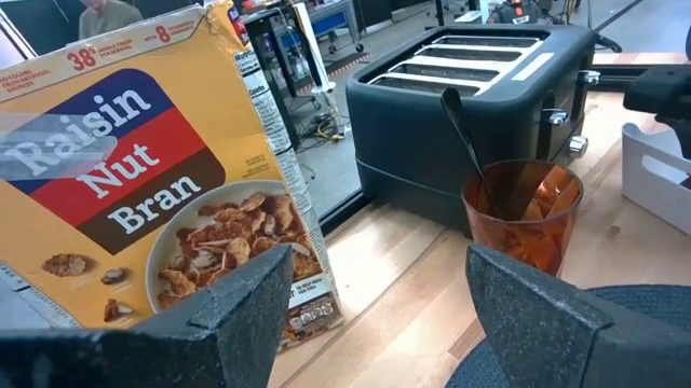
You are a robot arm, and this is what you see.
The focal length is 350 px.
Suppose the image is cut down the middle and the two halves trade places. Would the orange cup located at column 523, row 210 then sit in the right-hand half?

No.

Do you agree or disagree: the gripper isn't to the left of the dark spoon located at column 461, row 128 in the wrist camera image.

Disagree.

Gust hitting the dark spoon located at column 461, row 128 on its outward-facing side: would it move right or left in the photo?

Left.

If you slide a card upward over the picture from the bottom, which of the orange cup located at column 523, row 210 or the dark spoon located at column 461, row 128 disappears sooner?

The orange cup.

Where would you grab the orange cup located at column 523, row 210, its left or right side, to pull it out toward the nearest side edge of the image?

Right.

